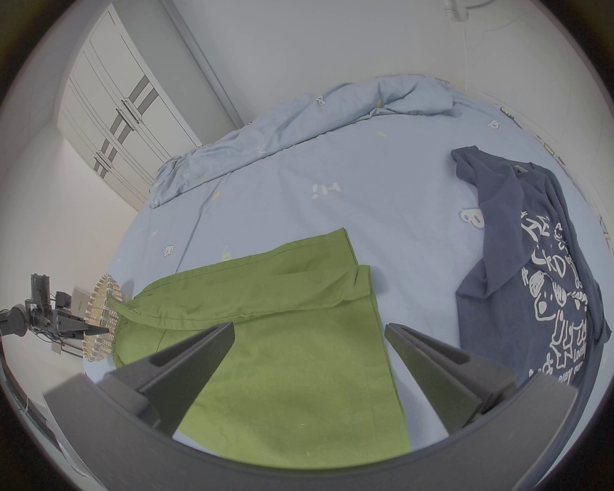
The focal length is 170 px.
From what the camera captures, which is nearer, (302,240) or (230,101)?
(302,240)

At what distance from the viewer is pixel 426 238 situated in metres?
0.167

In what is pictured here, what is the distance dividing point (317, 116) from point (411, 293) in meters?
0.480

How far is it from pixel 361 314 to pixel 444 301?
86mm

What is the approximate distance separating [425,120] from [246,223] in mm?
514

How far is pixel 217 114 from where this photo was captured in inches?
39.48

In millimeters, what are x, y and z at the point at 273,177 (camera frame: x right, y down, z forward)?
(-71, -148, 343)

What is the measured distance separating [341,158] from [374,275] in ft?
0.816

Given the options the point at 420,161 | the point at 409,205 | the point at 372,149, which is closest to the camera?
the point at 409,205

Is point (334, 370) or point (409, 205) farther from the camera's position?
point (409, 205)

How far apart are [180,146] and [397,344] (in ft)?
4.819

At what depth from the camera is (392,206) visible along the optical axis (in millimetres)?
205

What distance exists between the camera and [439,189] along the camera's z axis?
0.634 feet

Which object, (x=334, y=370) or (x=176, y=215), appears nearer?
(x=334, y=370)

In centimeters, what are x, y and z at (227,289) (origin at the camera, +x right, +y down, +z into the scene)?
(-10.6, 5.9, 20.7)

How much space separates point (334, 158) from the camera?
12.35 inches

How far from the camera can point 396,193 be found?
8.46 inches

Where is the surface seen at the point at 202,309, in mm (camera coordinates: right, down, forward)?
(-141, 87, 195)

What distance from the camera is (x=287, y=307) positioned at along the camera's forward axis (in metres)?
0.171

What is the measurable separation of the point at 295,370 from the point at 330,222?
0.181 meters

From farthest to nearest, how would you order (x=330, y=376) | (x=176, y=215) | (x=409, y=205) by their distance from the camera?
1. (x=176, y=215)
2. (x=409, y=205)
3. (x=330, y=376)

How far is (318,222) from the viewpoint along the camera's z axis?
0.232 metres

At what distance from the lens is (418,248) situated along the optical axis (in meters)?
0.165
